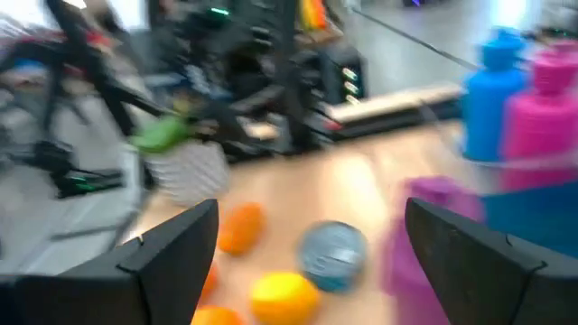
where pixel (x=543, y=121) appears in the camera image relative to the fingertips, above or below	Above.
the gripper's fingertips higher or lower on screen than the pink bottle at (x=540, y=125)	Lower.
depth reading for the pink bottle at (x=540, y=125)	32.1 cm.
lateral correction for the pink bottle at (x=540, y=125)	Right.
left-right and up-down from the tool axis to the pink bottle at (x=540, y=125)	26.9 cm right, then 2.1 cm down.
